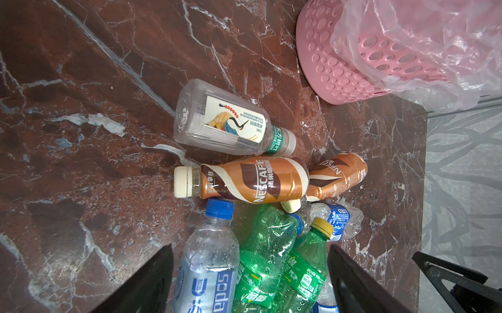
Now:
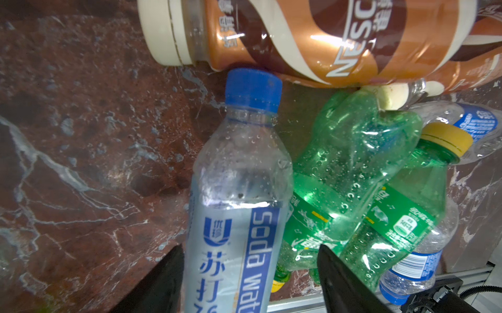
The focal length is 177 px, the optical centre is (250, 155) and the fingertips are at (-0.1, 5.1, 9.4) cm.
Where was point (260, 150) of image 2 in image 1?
[222, 239]
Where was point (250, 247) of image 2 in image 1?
[216, 297]
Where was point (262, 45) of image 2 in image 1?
[224, 189]
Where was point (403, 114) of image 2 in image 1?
[291, 216]
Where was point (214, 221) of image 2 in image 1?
[198, 280]
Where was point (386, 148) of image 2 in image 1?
[285, 235]
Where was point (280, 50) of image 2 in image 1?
[231, 191]
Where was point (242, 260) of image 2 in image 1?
[211, 306]
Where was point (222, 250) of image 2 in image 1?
[201, 299]
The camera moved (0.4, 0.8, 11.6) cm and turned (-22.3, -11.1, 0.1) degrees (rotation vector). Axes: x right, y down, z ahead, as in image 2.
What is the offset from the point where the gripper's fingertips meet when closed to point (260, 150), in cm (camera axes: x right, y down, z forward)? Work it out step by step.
Same point in image 1: (222, 239)
Lens distortion: small, but non-square pixels can throw off triangulation
Depth by eye: about 9.1 cm
Right of the camera = (x - centre x) * depth / focal length = (260 - 250) * 9.1 / 177 = 0.5 cm
Down from the camera = (y - centre y) * depth / focal length = (150 - 155) * 9.1 / 177 = -0.3 cm
Offset = (right, down, depth) - fingertips = (0.5, -0.3, 9.1) - (-0.1, 5.1, 9.4) = (0.6, -5.4, -0.3) cm
If I closed now, would that point be between the fingertips? no
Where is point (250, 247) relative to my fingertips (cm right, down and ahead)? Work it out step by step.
Same point in image 1: (216, 297)
Lens distortion: small, but non-square pixels can throw off triangulation
Depth by eye: about 9.3 cm
Right of the camera: about 0.0 cm
Down from the camera: about 4.5 cm
Offset = (right, down, depth) - fingertips = (0.0, 4.5, 9.3) - (-0.1, 5.1, 9.4) = (0.1, -0.6, -0.1) cm
If I closed now, would that point be between the fingertips? yes
